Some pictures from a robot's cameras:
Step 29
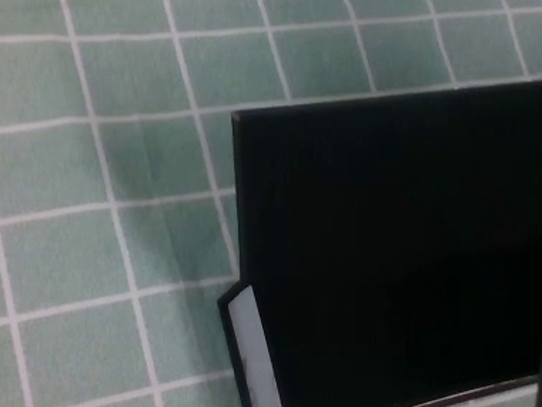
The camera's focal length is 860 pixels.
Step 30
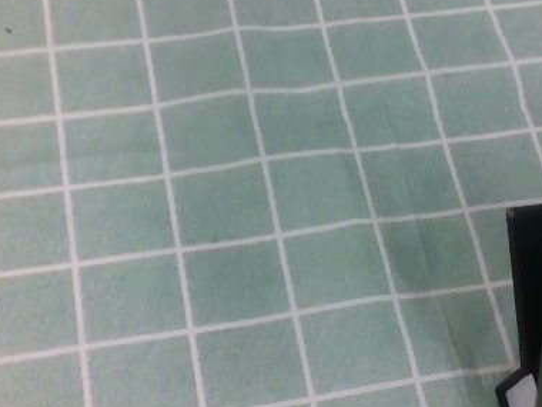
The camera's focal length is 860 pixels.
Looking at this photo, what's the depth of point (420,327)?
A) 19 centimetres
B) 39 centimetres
B
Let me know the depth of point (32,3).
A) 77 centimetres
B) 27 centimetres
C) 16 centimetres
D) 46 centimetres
D
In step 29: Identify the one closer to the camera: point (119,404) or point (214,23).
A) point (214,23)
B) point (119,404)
B
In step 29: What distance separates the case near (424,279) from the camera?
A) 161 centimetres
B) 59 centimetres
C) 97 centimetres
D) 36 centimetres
D
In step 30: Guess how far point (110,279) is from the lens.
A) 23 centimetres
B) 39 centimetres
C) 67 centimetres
B
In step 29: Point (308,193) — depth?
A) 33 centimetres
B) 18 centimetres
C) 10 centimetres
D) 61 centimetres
A
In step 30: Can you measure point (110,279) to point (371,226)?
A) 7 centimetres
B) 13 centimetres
B
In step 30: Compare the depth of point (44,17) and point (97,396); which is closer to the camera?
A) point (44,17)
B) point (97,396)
B
